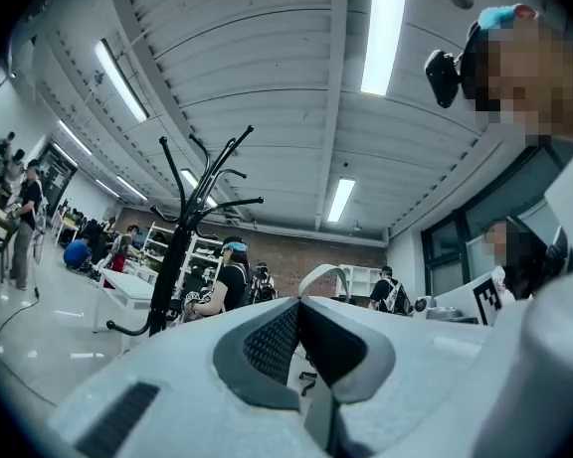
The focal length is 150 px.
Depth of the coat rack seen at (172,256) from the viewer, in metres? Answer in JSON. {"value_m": 0.37}
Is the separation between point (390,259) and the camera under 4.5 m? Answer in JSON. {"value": true}
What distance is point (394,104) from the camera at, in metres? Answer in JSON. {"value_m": 0.97}
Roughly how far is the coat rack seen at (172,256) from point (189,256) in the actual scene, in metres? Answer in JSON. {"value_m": 3.84}
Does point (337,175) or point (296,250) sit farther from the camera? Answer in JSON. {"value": "point (296,250)"}
